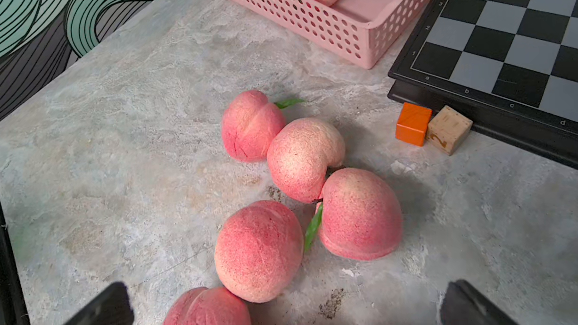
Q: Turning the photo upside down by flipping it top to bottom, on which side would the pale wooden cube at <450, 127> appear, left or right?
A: right
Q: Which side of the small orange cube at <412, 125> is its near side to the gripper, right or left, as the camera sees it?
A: left
